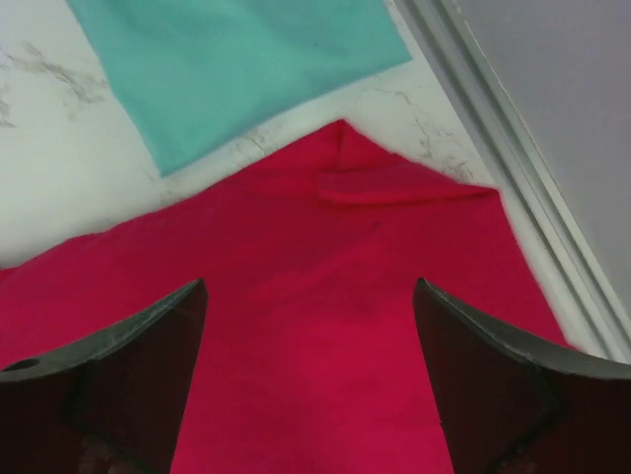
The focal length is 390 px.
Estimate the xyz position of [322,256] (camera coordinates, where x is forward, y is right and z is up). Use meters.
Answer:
(0.312, 0.007, -0.015)

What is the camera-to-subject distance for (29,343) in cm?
28.2

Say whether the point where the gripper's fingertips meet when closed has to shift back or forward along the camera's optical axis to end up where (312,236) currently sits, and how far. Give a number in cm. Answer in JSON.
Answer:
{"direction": "forward", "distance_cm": 16.5}

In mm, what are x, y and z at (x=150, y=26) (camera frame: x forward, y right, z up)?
(282, -121, 157)

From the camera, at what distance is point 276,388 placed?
0.307 meters

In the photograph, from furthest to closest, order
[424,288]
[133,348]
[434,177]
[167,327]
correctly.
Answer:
[434,177] > [424,288] > [167,327] > [133,348]

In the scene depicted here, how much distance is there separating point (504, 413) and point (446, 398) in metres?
0.037

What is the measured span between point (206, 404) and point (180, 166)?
0.189 meters

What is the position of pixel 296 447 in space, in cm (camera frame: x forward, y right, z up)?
(30.5, -1.4, -16.7)

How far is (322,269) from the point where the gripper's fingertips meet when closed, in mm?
163

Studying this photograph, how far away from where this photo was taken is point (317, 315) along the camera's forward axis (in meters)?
0.313

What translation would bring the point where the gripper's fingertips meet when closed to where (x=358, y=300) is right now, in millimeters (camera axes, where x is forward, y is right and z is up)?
(165, 38, -30)

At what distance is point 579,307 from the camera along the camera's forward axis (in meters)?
0.320

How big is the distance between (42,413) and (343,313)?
10.40 inches

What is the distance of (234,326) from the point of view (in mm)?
304

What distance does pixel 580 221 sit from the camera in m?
0.325

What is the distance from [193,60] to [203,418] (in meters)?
0.272

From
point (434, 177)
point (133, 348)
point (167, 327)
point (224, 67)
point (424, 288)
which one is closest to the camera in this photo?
point (133, 348)

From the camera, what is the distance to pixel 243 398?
302 mm

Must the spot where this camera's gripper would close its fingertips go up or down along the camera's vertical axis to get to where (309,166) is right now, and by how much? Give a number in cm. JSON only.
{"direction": "up", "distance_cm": 7.9}

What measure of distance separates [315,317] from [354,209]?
0.305ft

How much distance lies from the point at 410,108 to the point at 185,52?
0.181 m

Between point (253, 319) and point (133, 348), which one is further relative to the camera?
point (253, 319)

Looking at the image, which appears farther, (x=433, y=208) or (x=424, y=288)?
(x=433, y=208)

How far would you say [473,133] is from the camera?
327mm

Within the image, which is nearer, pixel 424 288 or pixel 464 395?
pixel 464 395

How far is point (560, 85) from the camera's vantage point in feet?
0.962
